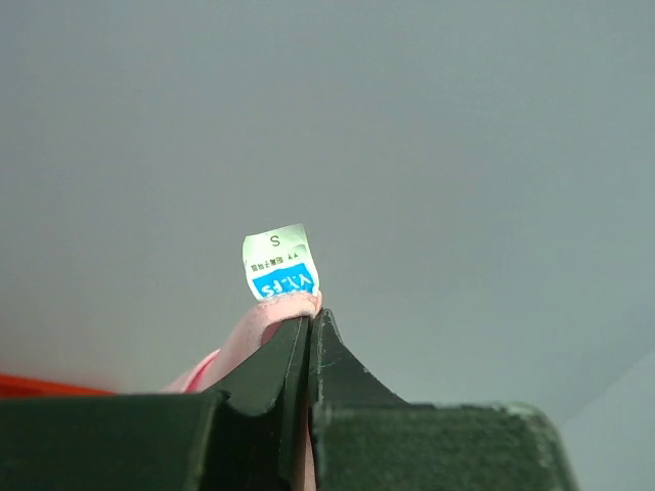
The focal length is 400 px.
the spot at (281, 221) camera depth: 48.5 cm
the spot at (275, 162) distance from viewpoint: 44.6 cm
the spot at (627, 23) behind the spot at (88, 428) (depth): 39.5 cm
